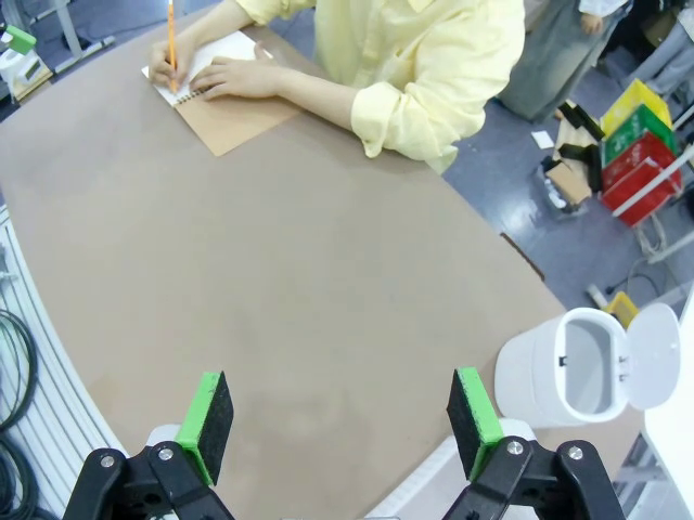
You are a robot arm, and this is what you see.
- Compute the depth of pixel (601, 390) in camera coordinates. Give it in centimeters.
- ~42.1cm
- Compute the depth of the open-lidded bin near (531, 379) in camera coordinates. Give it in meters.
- ~0.405m
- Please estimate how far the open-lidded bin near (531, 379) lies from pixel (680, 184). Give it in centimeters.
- ~193.3cm
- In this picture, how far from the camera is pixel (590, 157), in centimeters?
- ~195.1cm
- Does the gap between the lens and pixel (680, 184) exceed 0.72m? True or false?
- true
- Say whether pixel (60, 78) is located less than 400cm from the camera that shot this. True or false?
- true
